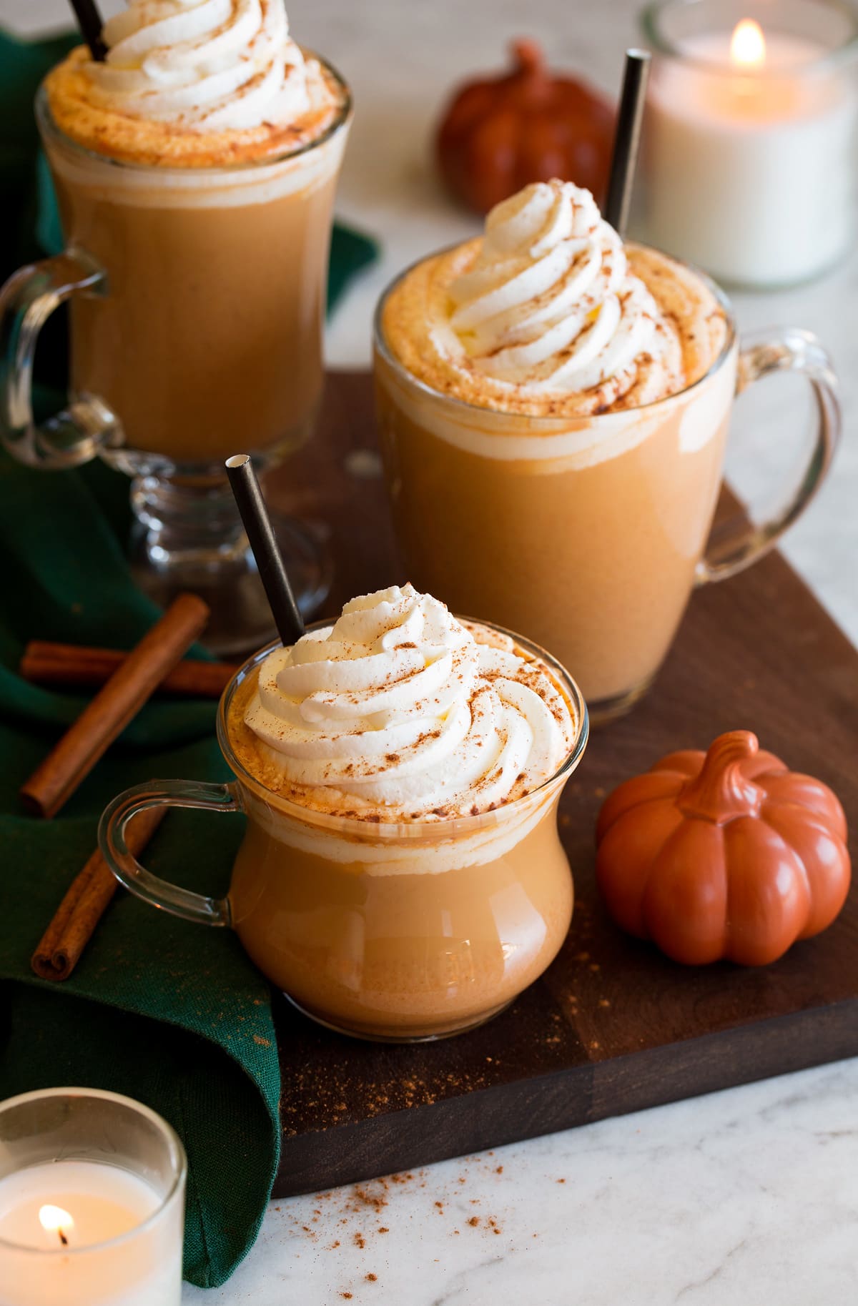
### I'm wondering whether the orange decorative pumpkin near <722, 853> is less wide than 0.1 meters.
yes

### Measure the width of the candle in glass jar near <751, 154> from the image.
0.074 meters

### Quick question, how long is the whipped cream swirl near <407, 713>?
0.070 meters

